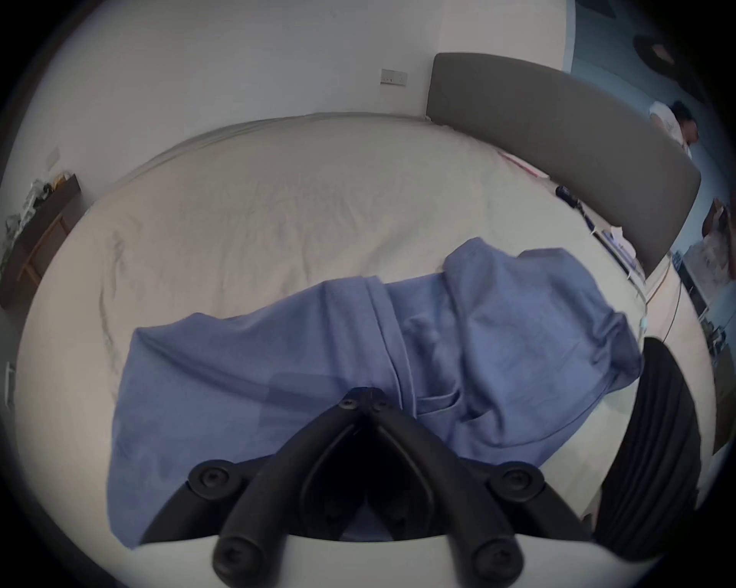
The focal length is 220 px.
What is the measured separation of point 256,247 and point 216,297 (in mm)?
66

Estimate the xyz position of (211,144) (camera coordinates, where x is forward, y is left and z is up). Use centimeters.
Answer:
(55.1, 59.7, 57.3)

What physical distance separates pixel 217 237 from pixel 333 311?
18.3 cm

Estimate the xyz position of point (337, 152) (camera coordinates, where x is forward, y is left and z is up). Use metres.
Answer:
(0.397, 0.066, 0.303)

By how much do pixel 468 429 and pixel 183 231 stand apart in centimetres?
36.5

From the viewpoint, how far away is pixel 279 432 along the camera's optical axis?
10.1cm

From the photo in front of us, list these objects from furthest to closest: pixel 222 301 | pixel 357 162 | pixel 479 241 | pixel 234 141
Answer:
pixel 234 141 > pixel 357 162 > pixel 479 241 > pixel 222 301

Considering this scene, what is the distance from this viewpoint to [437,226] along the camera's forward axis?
24.2 centimetres

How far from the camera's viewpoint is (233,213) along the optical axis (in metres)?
0.24

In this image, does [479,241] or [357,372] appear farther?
[479,241]

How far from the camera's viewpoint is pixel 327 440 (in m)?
0.06

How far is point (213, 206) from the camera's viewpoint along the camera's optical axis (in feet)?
0.81

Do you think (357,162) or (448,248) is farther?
(357,162)

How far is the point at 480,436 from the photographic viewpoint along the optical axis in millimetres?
105

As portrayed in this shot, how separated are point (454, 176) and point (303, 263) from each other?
352mm

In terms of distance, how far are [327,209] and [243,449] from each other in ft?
0.81

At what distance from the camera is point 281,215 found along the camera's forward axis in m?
0.23

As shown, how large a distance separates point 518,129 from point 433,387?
3.692ft

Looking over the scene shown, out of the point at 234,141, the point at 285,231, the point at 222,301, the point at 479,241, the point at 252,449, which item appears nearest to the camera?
the point at 252,449

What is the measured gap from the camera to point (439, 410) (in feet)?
0.37

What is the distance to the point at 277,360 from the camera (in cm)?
11.9

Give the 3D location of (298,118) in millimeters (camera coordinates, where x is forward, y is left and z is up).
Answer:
(780, 333, 847)

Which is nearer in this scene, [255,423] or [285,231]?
[255,423]
